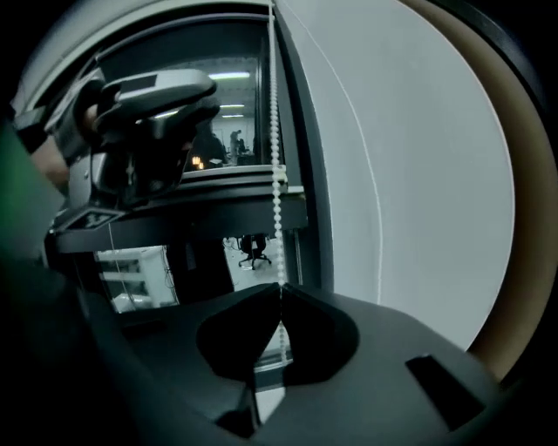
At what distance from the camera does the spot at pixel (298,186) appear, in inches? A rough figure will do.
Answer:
The camera is 10 in from the spot at pixel (298,186).
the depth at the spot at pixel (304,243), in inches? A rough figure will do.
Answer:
12 in, roughly.
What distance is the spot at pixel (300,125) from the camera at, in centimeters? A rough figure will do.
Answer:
About 24 cm from the camera.
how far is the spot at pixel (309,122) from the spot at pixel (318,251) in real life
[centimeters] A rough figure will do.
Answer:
Approximately 26 cm.
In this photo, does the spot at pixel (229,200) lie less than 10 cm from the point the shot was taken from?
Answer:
no
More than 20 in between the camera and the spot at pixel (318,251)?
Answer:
no
